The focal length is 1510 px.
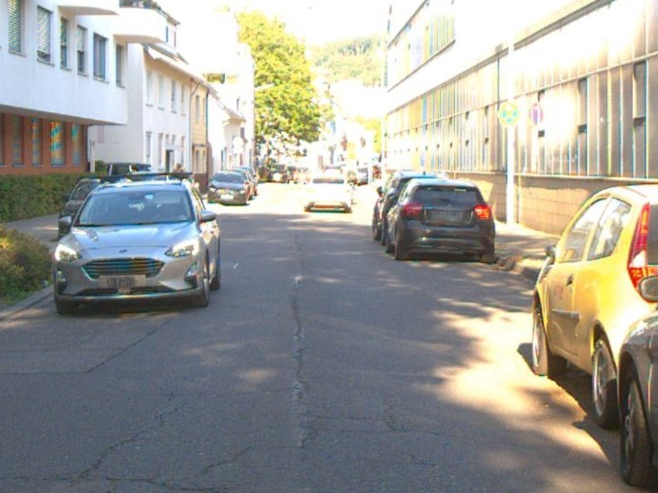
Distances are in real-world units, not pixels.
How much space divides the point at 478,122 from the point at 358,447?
3956cm

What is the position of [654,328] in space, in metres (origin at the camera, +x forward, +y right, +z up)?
(7.77, 1.65, -0.40)

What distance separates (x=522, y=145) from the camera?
3895cm

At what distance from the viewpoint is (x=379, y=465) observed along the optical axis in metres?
8.12

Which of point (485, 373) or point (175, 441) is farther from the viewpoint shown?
point (485, 373)

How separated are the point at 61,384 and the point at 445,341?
413 cm

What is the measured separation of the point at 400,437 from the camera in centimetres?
909

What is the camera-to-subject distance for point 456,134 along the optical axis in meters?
54.3

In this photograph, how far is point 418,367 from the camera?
40.6 feet

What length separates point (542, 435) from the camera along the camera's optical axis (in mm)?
9282

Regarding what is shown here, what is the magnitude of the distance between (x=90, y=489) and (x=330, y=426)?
2.06 m

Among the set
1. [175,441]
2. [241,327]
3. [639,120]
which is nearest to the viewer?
[175,441]

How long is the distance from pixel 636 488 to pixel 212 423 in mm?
2890

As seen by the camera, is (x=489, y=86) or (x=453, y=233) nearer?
(x=453, y=233)

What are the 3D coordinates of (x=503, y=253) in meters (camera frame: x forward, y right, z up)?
(27.36, 3.12, -0.12)

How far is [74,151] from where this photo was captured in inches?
2238

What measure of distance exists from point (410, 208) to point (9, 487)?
1941cm

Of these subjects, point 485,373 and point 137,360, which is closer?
point 485,373

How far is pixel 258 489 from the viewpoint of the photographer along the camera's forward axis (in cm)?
748

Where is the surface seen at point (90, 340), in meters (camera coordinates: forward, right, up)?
(14.88, -2.36, -0.89)

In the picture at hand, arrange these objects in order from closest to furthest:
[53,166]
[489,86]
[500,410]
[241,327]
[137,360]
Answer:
[500,410]
[137,360]
[241,327]
[489,86]
[53,166]

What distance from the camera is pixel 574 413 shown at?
10.1 meters

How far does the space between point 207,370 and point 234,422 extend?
2838 millimetres
